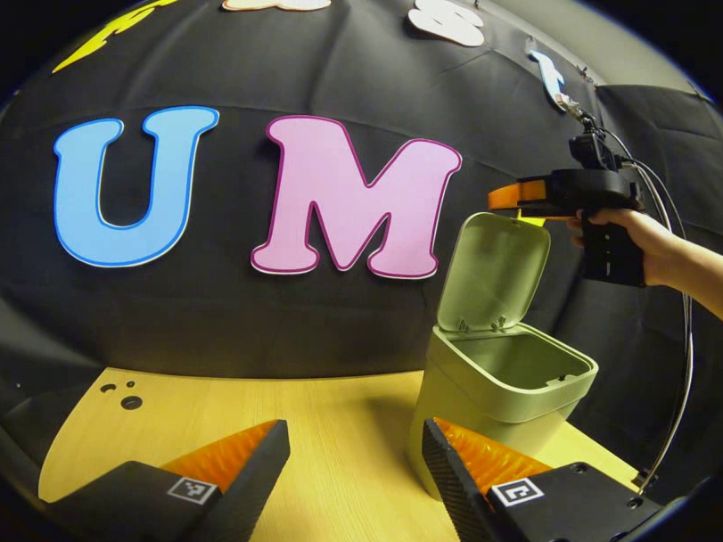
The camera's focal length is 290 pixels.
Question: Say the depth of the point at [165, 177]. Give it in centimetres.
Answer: 35.2 cm

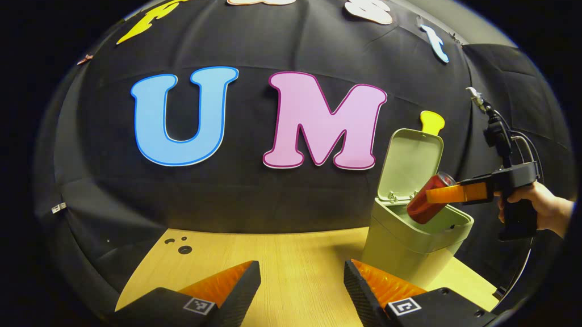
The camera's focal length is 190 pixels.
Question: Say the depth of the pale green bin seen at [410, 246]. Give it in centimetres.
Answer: 23.4 cm

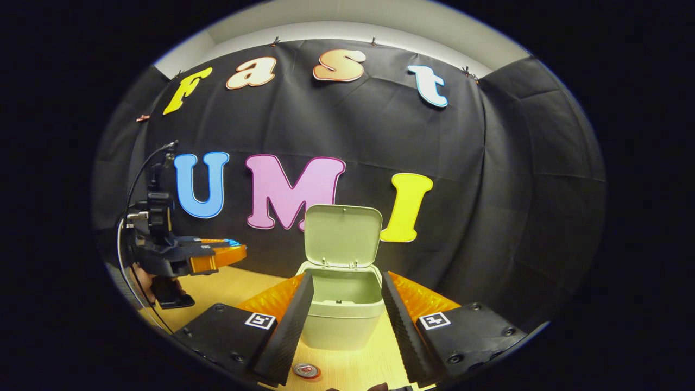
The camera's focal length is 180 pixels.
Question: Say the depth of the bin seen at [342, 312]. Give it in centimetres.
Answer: 27.8 cm

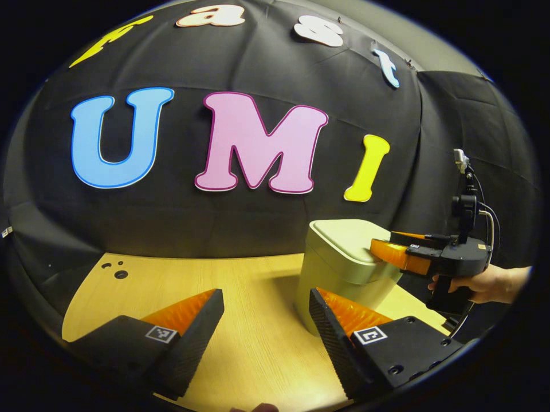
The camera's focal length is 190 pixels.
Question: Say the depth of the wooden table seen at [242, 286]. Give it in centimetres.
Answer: 51.3 cm

